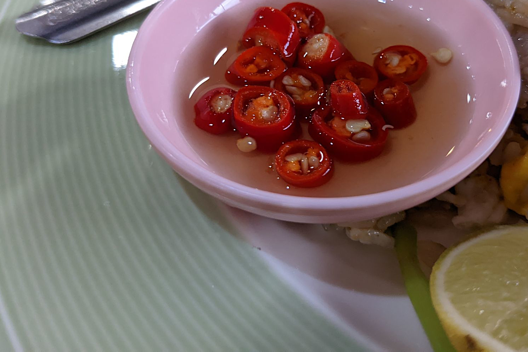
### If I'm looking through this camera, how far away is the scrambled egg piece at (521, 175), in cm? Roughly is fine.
Seen from the camera, the scrambled egg piece at (521, 175) lies at a depth of 12 centimetres.

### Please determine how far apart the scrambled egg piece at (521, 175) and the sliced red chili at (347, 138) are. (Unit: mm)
The straight-line distance between the scrambled egg piece at (521, 175) and the sliced red chili at (347, 138) is 34 millimetres.

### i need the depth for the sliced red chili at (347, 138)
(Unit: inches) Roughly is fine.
The sliced red chili at (347, 138) appears at a camera distance of 5 inches.

